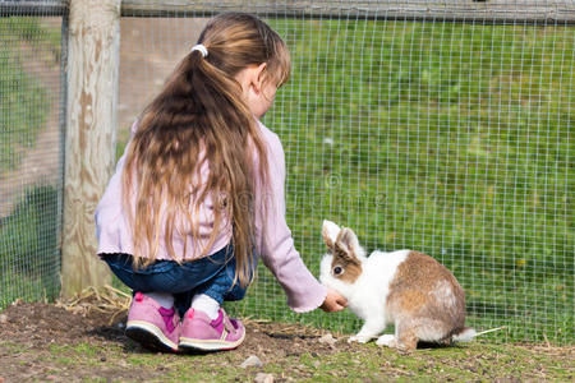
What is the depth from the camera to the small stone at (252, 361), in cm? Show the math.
Edge pixels: (240, 364), (262, 362)
Real size parallel to the image plane ≈ 8.5 cm
Apparent size = √((262 − 240)² + (364 − 362)²) = 22 px
Focal length ≈ 1450 px
Depth = focal length × real size / apparent size = 1450 × 8.5 / 22 = 560.2 cm
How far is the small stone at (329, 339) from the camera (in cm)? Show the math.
Edge pixels: (322, 335), (332, 345)
Real size parallel to the image plane ≈ 7.0 cm
Apparent size = √((332 − 322)² + (345 − 335)²) = 14 px
Depth = focal length × real size / apparent size = 1450 × 7.0 / 14 = 725.0 cm
